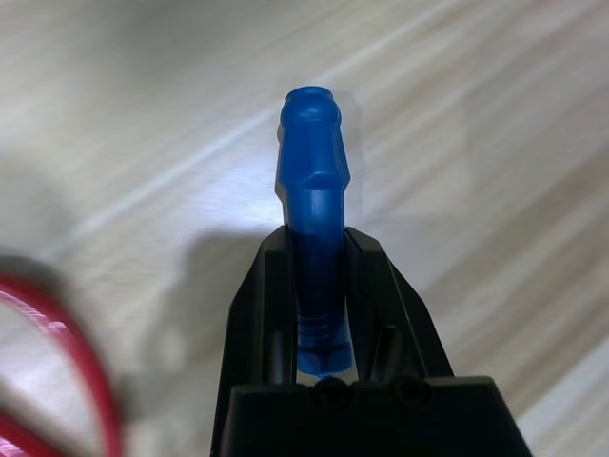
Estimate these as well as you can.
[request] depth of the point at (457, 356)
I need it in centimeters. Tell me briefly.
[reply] Looks like 15.6cm.
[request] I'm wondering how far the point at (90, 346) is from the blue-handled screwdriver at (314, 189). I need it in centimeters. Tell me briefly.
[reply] Best guess: 9.7cm.
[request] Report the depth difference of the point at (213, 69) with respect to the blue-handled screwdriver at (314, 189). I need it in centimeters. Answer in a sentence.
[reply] Depth difference is 2.2cm.
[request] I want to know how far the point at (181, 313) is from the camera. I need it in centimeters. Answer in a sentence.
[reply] It's about 13.8cm away.
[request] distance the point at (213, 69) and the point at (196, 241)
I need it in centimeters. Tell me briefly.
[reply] Somewhere around 6.4cm.
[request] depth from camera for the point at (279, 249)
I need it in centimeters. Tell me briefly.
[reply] Roughly 11.3cm.
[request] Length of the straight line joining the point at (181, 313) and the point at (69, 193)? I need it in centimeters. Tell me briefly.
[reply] Looks like 5.8cm.
